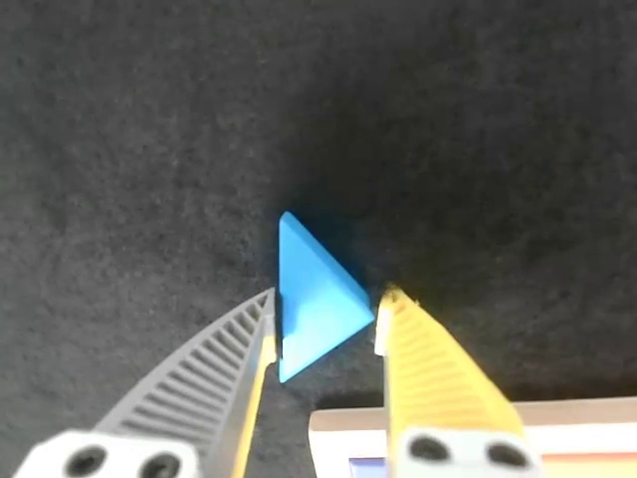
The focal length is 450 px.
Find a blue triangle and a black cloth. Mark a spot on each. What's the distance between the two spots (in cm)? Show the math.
Blue triangle: pixel (325, 309), depth ~ 12.2 cm
Black cloth: pixel (450, 139), depth ~ 10.7 cm
Offset across the image ~ 5.2 cm
Depth offset = 12.2 - 10.7 = 1.5 cm
Distance = sqrt(offset across the image**2 + depth offset**2) = sqrt(5.2**2 + 1.5**2) = 5.4 cm
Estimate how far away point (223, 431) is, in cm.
8.4
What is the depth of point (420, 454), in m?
0.079
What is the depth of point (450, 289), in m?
0.124
